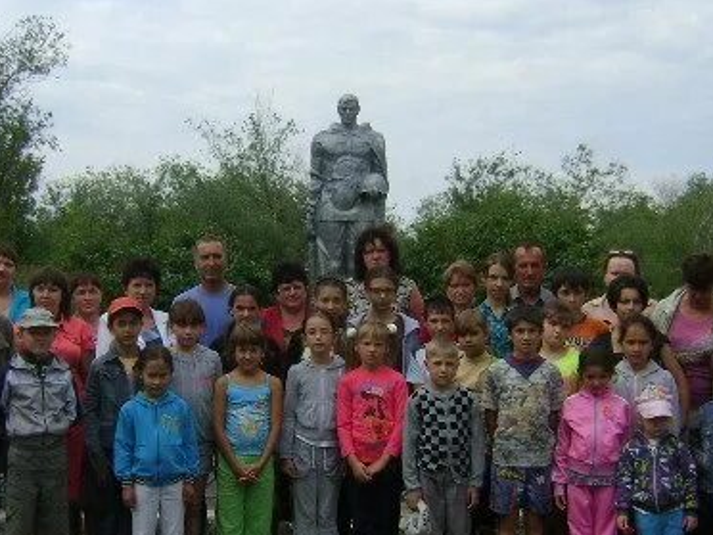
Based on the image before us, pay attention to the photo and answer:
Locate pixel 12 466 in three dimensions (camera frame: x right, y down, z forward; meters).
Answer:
(-1.75, 1.02, 5.76)

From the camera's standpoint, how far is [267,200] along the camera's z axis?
1320 inches

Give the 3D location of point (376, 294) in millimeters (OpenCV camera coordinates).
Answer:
(112, 151, 6444)

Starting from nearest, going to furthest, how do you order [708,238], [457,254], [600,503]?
[600,503] → [457,254] → [708,238]

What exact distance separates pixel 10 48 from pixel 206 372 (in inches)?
1171

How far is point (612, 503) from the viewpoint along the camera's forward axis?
226 inches

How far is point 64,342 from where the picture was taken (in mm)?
6519

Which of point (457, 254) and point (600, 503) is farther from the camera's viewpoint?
point (457, 254)

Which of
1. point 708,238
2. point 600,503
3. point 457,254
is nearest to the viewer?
point 600,503

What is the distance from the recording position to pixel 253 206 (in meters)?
31.4

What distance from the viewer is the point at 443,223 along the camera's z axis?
2383 centimetres

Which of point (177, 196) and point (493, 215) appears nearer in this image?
point (493, 215)

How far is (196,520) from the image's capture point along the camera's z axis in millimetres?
6019

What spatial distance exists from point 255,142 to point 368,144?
23.5m

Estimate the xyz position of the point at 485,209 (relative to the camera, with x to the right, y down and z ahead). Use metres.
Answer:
(2.94, -1.30, 26.46)

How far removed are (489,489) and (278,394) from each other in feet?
4.00

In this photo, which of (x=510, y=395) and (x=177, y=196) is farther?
(x=177, y=196)

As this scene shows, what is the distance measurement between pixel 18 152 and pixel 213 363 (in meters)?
28.9

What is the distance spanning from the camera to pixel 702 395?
6.31 m

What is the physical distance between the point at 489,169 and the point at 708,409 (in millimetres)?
38453

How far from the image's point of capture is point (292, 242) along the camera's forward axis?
29.1m

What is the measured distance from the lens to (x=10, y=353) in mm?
6037

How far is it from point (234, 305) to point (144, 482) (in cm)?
118
